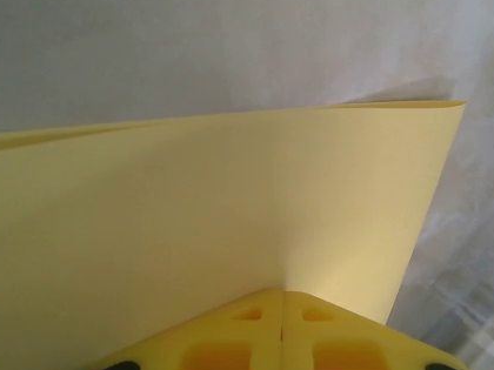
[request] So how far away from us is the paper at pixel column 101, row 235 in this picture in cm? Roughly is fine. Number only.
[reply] 6
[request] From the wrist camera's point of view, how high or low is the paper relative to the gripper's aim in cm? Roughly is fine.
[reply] 4 up
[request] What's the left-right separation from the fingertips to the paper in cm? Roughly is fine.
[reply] 2 left
